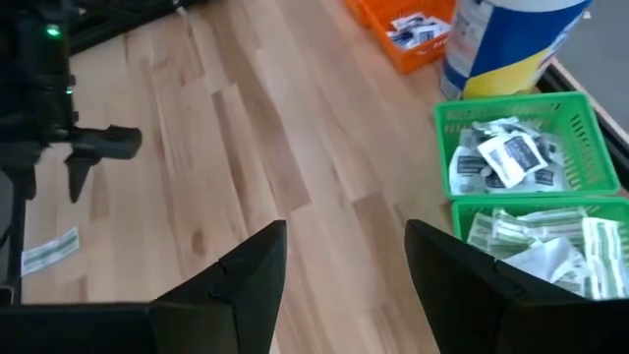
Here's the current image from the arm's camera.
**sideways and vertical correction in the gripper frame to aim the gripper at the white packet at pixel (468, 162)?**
right 5.7 inches, down 1.9 inches

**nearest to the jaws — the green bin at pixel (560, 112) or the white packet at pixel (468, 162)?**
the white packet

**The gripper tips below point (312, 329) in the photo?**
no

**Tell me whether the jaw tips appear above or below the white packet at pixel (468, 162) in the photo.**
below

